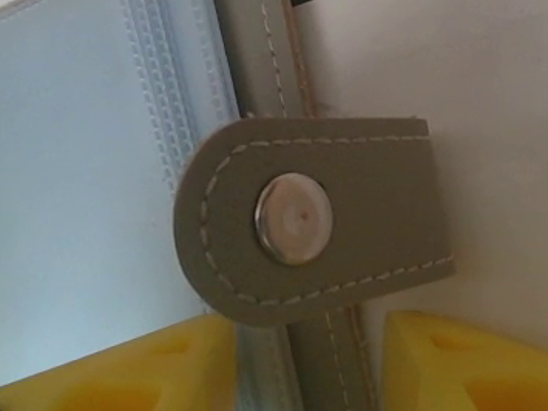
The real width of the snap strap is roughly two centimetres.
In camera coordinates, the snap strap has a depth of six centimetres.
